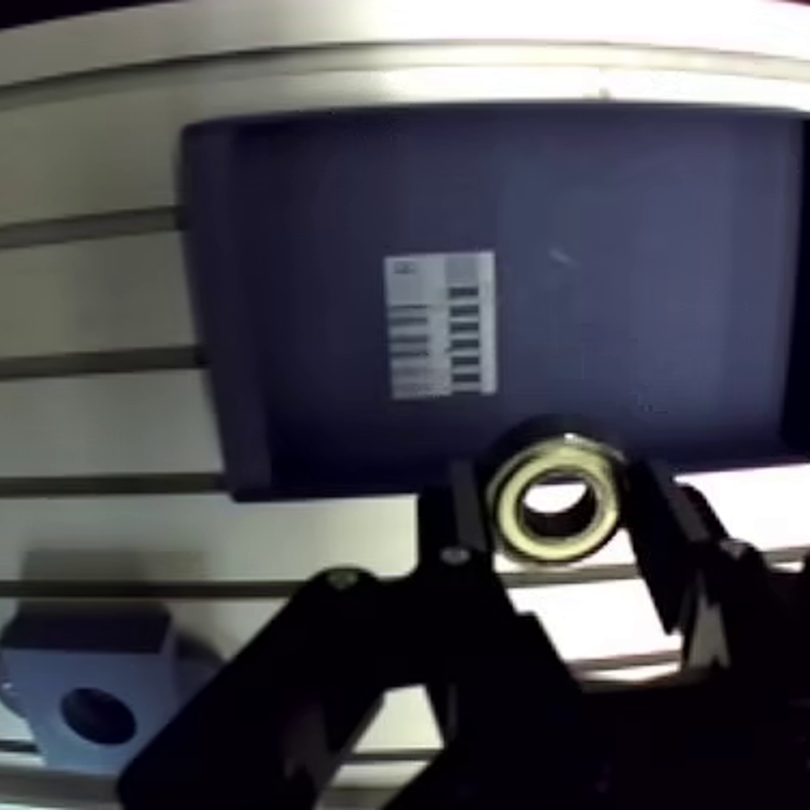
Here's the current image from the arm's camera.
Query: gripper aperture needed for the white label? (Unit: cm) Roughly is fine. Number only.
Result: 4
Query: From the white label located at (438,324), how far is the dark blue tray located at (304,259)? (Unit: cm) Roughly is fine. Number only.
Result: 5
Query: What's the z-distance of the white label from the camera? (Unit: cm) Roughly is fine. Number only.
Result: 28
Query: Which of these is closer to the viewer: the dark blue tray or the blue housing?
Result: dark blue tray
